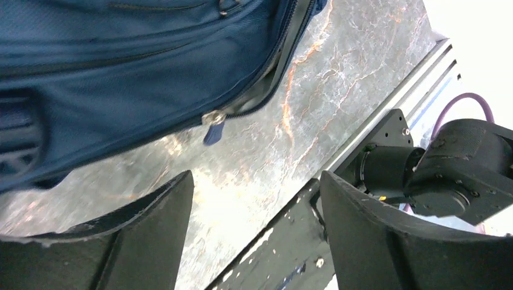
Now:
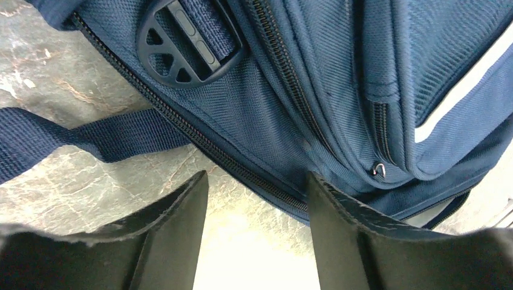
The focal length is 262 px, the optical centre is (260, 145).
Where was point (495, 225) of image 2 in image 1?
[428, 68]
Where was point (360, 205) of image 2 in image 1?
on the gripper
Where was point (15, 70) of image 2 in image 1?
out of view
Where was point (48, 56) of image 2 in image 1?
out of view
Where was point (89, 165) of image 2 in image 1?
out of view
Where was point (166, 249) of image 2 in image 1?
on the gripper
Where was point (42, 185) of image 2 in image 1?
out of view
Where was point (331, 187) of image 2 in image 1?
on the gripper
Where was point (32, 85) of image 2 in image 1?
out of view
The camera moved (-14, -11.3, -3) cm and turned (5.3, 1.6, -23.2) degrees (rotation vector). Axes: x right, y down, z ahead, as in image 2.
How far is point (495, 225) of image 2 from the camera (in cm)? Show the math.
In image 1: (428, 68)
Lens distortion: small
Corrected for the turn = (428, 68) rotated by (-5.3, -1.6, 23.2) degrees = (428, 162)
Shift in x = 428 - 495 = -67 px
Pixels from centre = 428 - 260 = 168 px
Depth = (focal length * move right - pixels from centre * move ahead) / shift = (262 * (-14) - 168 * (-3)) / (-67) = (-3668 - (-504)) / (-67) = -3164 / (-67) = 47.2 cm
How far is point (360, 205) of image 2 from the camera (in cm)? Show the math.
In image 1: it moves with the camera, so can't triangulate
Depth by eye ~ 9.6 cm
